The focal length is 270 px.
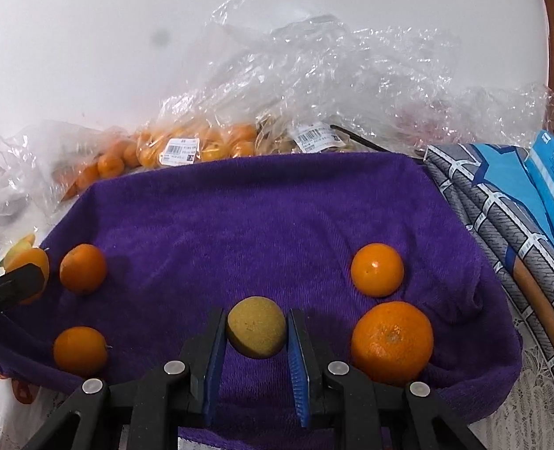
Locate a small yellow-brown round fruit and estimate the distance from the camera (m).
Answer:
(256, 333), 0.099 m

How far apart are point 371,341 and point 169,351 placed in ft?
0.36

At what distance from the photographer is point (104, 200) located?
241 mm

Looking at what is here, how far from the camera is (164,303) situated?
0.530 ft

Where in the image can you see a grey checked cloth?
[516, 247]

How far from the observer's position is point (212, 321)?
0.10 m

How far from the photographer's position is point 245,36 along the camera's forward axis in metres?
0.30

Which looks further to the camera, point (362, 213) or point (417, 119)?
point (417, 119)

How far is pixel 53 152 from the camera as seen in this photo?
0.778 ft

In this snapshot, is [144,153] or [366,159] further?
[144,153]

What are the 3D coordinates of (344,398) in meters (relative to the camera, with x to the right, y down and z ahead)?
(0.020, 0.046, 0.062)

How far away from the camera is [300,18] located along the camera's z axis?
0.938 ft

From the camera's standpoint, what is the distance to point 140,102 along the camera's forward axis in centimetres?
36.1

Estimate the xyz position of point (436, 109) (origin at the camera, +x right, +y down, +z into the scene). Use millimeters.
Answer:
(208, -154, 287)

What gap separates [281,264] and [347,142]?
6.26 inches

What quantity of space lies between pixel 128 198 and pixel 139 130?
0.567 ft

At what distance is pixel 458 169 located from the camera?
6.92 inches

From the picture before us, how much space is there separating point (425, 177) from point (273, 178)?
13.3cm

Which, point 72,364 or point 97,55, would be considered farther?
point 97,55

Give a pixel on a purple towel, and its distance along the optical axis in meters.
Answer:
(273, 221), 0.218 meters
